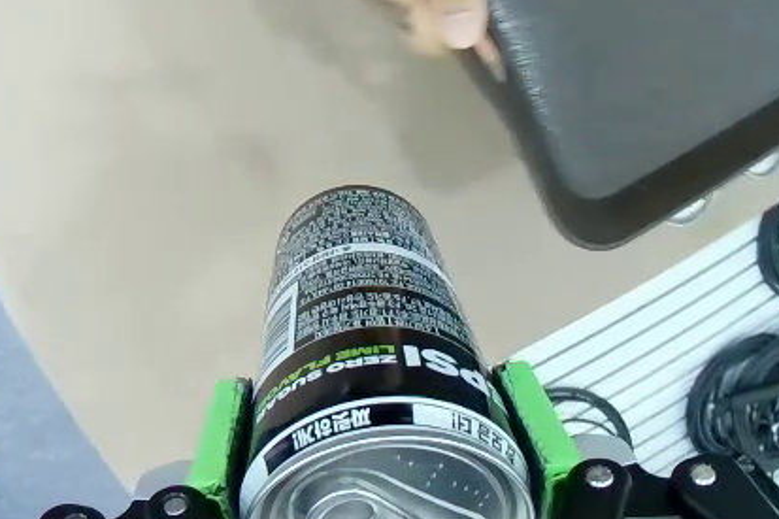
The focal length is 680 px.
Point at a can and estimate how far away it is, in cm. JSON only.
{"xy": [385, 502], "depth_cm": 10.6}
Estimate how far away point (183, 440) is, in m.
0.57
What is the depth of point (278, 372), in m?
0.13
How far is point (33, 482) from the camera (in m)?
1.48
